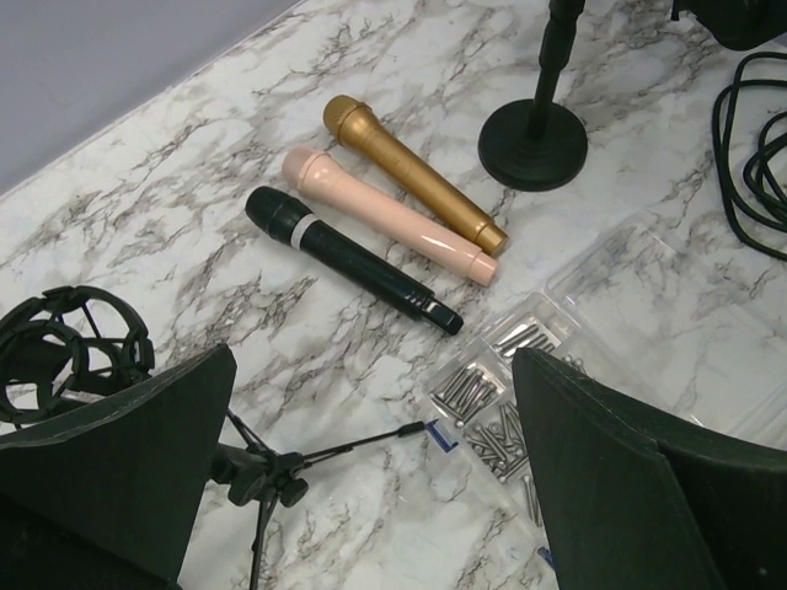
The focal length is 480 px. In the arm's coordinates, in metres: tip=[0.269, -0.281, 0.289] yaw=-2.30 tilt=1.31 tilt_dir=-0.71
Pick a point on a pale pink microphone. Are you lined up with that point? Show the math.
Pale pink microphone: pixel (312, 172)
Where the gripper would land if it went straight down: (414, 462)
Error right in the picture: about -0.092 m
Error up in the picture: about 0.262 m
Picture right, in the arm's axes = (cos(yaw), sin(yaw)) = (cos(-2.30), sin(-2.30)) = (-0.666, -0.746)
Picture up, in the arm's axes = (-sin(yaw), cos(yaw)) = (0.746, -0.666)
Move = error right * picture right + error up * picture up = -0.092 * (-0.666, -0.746) + 0.262 * (0.746, -0.666) = (0.257, -0.106) m
Target = tip + move = (0.269, -0.281) + (0.257, -0.106) = (0.526, -0.387) m
Distance to move = sqrt(0.257^2 + (-0.106)^2) = 0.278 m
Lined up (within 0.02 m)? 0.278 >= 0.02, so no
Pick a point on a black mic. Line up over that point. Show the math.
Black mic: pixel (274, 212)
Where the gripper would land if it went straight down: (414, 462)
Error right in the picture: about -0.126 m
Error up in the picture: about 0.220 m
Picture right, in the arm's axes = (cos(yaw), sin(yaw)) = (cos(-2.30), sin(-2.30)) = (-0.666, -0.746)
Picture up, in the arm's axes = (-sin(yaw), cos(yaw)) = (0.746, -0.666)
Move = error right * picture right + error up * picture up = -0.126 * (-0.666, -0.746) + 0.220 * (0.746, -0.666) = (0.248, -0.053) m
Target = tip + move = (0.269, -0.281) + (0.248, -0.053) = (0.517, -0.334) m
Distance to move = sqrt(0.248^2 + (-0.053)^2) = 0.254 m
Lined up before the move (within 0.02 m)? 0.254 >= 0.02, so no
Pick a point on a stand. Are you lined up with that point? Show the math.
Stand: pixel (534, 140)
Where the gripper would land if it went straight down: (414, 462)
Error right in the picture: about 0.126 m
Error up in the picture: about 0.303 m
Picture right, in the arm's axes = (cos(yaw), sin(yaw)) = (cos(-2.30), sin(-2.30)) = (-0.666, -0.746)
Picture up, in the arm's axes = (-sin(yaw), cos(yaw)) = (0.746, -0.666)
Move = error right * picture right + error up * picture up = 0.126 * (-0.666, -0.746) + 0.303 * (0.746, -0.666) = (0.142, -0.296) m
Target = tip + move = (0.269, -0.281) + (0.142, -0.296) = (0.411, -0.577) m
Distance to move = sqrt(0.142^2 + (-0.296)^2) = 0.328 m
Lined up (within 0.02 m)? 0.328 >= 0.02, so no
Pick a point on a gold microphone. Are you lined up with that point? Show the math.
Gold microphone: pixel (351, 122)
Where the gripper would land if it went straight down: (414, 462)
Error right in the picture: about -0.056 m
Error up in the picture: about 0.321 m
Picture right, in the arm's axes = (cos(yaw), sin(yaw)) = (cos(-2.30), sin(-2.30)) = (-0.666, -0.746)
Picture up, in the arm's axes = (-sin(yaw), cos(yaw)) = (0.746, -0.666)
Move = error right * picture right + error up * picture up = -0.056 * (-0.666, -0.746) + 0.321 * (0.746, -0.666) = (0.277, -0.172) m
Target = tip + move = (0.269, -0.281) + (0.277, -0.172) = (0.546, -0.453) m
Distance to move = sqrt(0.277^2 + (-0.172)^2) = 0.326 m
Lined up (within 0.02 m)? 0.326 >= 0.02, so no
